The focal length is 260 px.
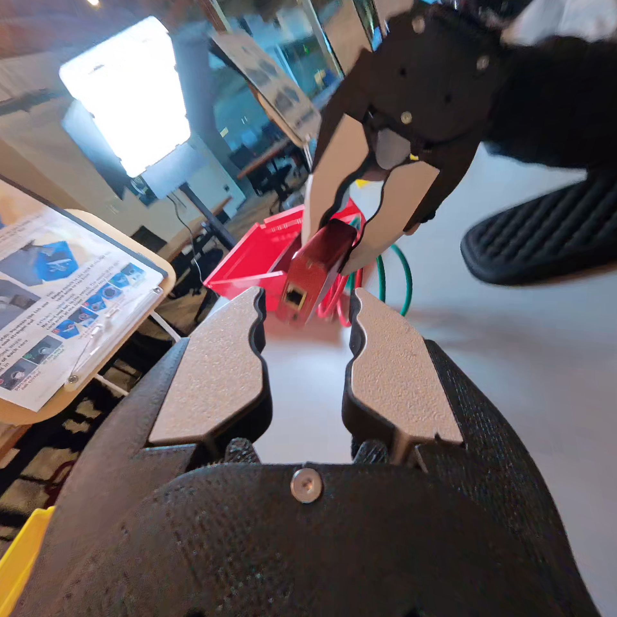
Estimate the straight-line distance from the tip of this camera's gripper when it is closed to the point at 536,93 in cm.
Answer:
23.5

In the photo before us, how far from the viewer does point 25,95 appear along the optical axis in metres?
3.255

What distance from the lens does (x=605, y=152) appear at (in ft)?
0.754

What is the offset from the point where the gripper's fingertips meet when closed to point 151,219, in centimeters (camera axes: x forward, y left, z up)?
(454.8, 284.0, 160.2)

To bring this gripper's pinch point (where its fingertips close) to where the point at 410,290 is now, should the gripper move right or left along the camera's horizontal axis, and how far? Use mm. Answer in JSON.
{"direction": "right", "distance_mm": 123}

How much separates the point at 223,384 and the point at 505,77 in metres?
0.206

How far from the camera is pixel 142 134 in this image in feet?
1.988

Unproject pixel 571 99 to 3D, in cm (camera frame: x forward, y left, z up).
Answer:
(19.6, -19.9, 15.8)

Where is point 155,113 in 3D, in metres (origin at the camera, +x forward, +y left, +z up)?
(0.592, 0.349, 0.446)

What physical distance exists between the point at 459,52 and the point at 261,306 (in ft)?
0.562

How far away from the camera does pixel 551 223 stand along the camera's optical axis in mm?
273

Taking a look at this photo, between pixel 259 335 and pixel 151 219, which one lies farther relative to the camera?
pixel 151 219

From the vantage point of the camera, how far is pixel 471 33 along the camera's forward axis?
0.135m

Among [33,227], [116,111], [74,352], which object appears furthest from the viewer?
[116,111]

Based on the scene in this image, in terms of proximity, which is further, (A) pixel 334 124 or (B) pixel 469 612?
(A) pixel 334 124

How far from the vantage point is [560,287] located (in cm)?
24.6

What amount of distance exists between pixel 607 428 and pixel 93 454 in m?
0.273

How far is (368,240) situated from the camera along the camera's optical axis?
18.4cm

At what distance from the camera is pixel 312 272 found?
0.502 ft

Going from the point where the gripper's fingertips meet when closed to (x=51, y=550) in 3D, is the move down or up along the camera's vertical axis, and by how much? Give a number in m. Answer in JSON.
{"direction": "down", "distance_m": 0.051}

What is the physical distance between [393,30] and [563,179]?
334mm

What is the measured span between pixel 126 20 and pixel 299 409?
19.089 ft

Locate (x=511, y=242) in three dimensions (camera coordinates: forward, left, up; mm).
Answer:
(285, -224, 72)

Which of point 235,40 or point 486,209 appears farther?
point 235,40

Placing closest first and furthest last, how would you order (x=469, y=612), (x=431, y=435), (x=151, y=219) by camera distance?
(x=469, y=612)
(x=431, y=435)
(x=151, y=219)

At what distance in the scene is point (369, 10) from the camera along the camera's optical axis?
8.109 ft

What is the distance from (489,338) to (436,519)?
10.13 inches
